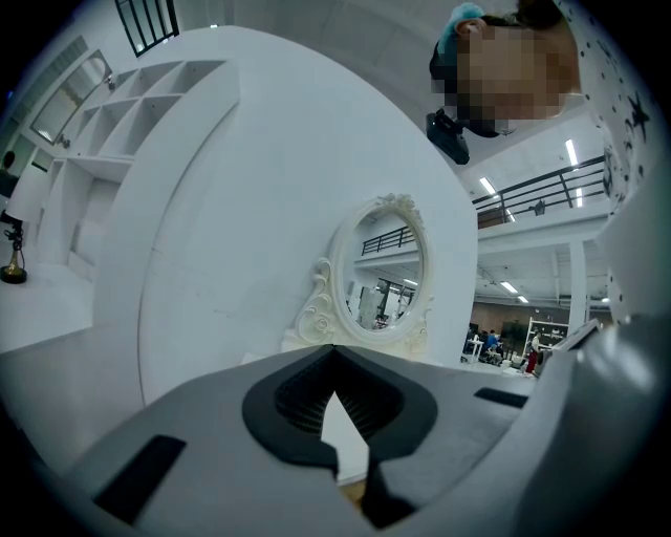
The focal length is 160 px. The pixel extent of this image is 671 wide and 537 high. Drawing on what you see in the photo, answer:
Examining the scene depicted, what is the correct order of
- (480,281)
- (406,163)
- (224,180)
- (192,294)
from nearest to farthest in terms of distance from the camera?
(192,294) → (224,180) → (406,163) → (480,281)

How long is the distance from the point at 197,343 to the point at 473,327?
749.8 centimetres

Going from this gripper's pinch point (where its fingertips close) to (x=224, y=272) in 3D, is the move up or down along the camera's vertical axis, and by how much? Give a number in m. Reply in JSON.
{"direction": "up", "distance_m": 0.042}

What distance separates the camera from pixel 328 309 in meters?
0.578

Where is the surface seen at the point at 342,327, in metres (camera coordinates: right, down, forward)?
(0.031, 0.228, 0.591)

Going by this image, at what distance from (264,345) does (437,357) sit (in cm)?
96.6

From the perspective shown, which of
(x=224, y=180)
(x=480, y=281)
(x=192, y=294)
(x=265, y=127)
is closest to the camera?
(x=192, y=294)

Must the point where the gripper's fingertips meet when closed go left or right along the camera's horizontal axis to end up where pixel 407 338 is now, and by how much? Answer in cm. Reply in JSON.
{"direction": "right", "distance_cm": 34.4}

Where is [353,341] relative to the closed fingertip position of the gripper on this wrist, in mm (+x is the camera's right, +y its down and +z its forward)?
(71, 239, 494)

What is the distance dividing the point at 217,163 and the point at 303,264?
0.584 m

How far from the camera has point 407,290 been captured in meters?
0.749

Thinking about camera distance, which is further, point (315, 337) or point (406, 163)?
point (406, 163)

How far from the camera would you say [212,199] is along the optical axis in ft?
1.660

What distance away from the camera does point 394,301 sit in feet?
2.359

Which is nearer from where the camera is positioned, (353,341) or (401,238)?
(353,341)

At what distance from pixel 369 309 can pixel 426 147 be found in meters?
1.198

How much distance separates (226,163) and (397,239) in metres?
0.857

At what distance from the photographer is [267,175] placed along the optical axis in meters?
0.573

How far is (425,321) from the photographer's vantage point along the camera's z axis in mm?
725

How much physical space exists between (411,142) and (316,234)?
3.128ft

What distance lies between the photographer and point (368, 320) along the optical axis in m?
0.658

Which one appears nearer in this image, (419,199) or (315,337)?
(315,337)

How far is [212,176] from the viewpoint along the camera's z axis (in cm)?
50.4

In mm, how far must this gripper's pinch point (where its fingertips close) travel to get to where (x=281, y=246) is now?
535

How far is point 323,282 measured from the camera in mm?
574

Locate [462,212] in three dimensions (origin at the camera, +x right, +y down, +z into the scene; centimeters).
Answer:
(97.2, -42.9, 96.9)

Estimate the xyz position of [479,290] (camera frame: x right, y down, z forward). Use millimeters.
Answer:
(5406, 782, 4656)
